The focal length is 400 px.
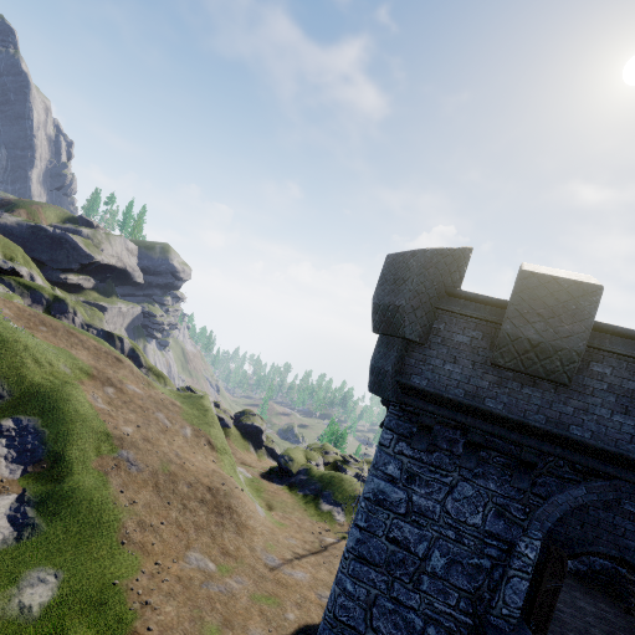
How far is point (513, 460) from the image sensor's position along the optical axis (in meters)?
7.56

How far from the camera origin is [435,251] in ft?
26.5

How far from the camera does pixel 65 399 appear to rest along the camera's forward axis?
31.6 metres

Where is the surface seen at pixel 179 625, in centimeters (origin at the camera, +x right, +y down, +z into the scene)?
(-648, 1458, 1778)

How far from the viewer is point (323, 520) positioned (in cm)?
3577

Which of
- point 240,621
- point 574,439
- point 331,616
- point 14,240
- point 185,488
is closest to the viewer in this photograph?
point 574,439

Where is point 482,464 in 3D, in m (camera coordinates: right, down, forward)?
(3.37, 3.00, 7.75)

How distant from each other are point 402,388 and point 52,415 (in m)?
30.9

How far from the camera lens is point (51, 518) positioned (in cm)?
2214

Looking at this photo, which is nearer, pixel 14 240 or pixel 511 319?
pixel 511 319

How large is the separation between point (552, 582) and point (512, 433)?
11.1 feet

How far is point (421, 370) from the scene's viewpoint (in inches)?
318

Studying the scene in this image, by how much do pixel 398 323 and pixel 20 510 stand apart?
2585 centimetres

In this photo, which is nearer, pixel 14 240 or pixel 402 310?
pixel 402 310

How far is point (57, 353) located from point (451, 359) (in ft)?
131

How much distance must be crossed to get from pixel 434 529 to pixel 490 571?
1.24m

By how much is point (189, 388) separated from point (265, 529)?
24.2 metres

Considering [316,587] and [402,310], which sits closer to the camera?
[402,310]

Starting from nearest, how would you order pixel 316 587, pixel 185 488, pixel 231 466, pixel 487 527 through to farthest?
pixel 487 527
pixel 316 587
pixel 185 488
pixel 231 466

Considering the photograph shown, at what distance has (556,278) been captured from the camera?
703cm

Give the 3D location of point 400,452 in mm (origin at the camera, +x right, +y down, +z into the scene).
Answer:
(1823, 2969, 8364)

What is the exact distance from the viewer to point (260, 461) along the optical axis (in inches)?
2434

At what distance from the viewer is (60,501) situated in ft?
76.3
